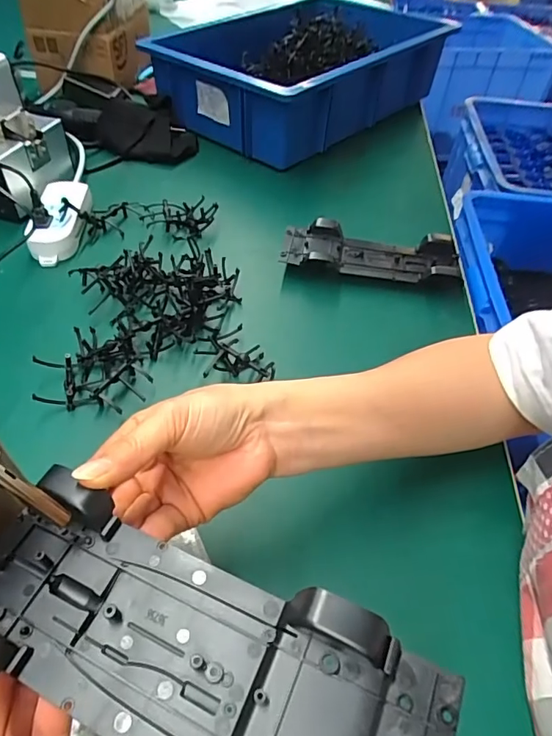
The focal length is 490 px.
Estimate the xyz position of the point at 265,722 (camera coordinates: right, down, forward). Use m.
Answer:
(-0.004, 0.121, 0.164)

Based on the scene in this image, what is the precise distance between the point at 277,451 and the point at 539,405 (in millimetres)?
183

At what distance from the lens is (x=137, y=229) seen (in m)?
0.587

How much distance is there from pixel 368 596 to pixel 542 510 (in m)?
0.149

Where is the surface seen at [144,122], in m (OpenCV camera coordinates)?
(-0.190, -0.352, 0.694)

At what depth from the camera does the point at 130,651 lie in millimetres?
181

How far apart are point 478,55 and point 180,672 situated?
7.060ft

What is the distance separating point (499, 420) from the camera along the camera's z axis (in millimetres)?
352

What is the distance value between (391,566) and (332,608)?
0.698 feet

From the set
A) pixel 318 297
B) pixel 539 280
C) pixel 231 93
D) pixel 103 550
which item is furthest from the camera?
pixel 539 280

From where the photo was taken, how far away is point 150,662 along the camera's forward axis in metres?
0.179

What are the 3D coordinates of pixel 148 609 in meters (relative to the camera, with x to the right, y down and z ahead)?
(-0.051, 0.097, 0.190)

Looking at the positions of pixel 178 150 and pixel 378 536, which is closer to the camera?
pixel 378 536

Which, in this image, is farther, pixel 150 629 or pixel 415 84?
pixel 415 84

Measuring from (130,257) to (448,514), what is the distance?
1.237ft

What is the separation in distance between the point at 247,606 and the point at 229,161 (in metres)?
0.686

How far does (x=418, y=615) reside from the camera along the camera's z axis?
1.166ft

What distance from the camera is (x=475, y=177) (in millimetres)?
1154

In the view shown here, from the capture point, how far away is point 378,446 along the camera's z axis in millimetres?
316

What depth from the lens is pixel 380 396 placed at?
0.317m

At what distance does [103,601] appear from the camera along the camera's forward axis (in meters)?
0.193

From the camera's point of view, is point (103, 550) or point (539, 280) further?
point (539, 280)

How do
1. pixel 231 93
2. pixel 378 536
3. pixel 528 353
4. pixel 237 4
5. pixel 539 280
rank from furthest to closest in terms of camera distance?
pixel 237 4
pixel 539 280
pixel 231 93
pixel 378 536
pixel 528 353
